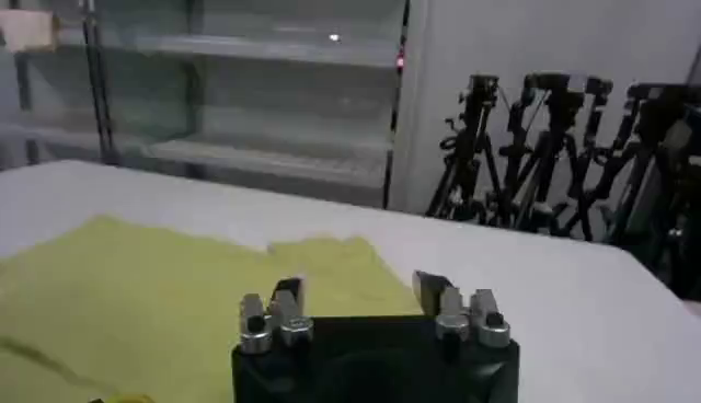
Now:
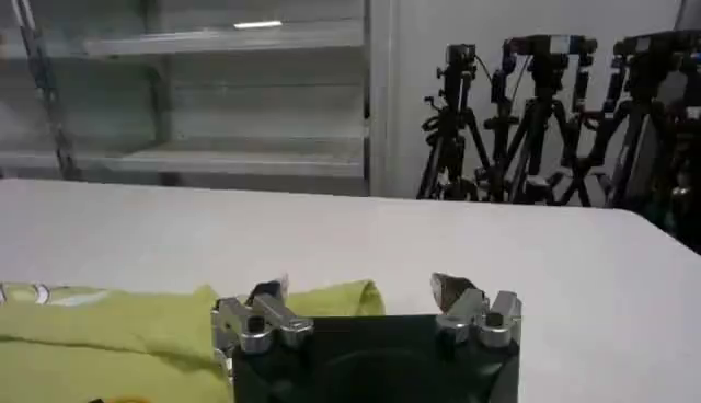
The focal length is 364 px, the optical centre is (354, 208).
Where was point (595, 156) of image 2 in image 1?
[601, 190]
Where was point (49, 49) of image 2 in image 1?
[104, 39]
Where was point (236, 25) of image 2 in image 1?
[276, 36]
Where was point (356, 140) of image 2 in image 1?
[379, 152]
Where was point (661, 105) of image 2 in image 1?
[666, 150]
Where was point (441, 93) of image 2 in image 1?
[462, 117]
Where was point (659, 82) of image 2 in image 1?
[667, 128]
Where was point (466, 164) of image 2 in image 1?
[478, 185]
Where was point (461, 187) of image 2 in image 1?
[472, 206]
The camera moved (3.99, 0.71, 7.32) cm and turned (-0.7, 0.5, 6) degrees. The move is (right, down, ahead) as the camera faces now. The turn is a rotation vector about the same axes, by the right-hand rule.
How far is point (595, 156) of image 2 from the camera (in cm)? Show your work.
Match in image 1: (601, 190)
Lens distortion: small
With the camera's turn undone = (601, 190) rotated by (0.7, -0.5, -6) degrees = (593, 160)
Disparity in y = 160 − 156 = 4 px, too small to triangulate
Depth by eye ≈ 119.7 cm
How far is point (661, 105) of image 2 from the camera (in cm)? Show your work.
Match in image 1: (666, 150)
Lens distortion: small
With the camera's turn undone = (666, 150) rotated by (0.7, -0.5, -6) degrees = (653, 114)
Disparity in y = 114 − 105 = 9 px, too small to triangulate
Depth by eye ≈ 101.0 cm
